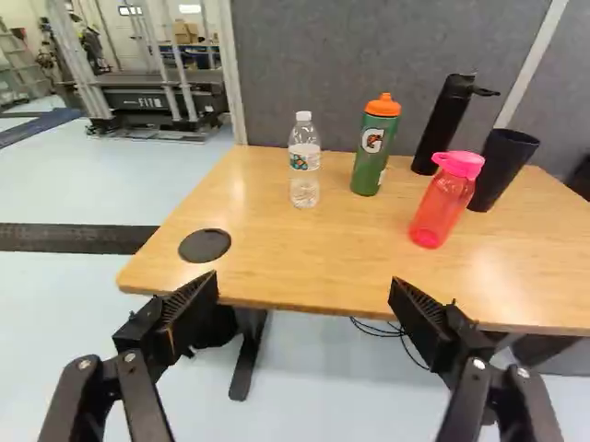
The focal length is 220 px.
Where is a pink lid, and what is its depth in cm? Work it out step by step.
Location: (462, 163)
Opposite edges: (434, 154), (480, 169)
Size in pixels = sqrt((480 - 434)**2 + (169 - 154)**2) = 48 px
Physical size ~ 7.4 cm
Depth = focal length * physical size / size in pixels = 220 * 7.4 / 48 = 33.9 cm
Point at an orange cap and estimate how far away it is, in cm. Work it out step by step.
Location: (383, 106)
Opposite edges: (366, 104), (400, 104)
Size in pixels = 400 - 366 = 34 px
Physical size ~ 6.6 cm
Depth = focal length * physical size / size in pixels = 220 * 6.6 / 34 = 42.7 cm
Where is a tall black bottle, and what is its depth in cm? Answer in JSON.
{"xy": [454, 98], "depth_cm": 51.8}
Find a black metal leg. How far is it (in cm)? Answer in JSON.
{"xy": [251, 319], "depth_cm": 83.2}
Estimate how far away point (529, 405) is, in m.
0.082
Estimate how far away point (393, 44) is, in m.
0.591
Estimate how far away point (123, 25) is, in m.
4.512
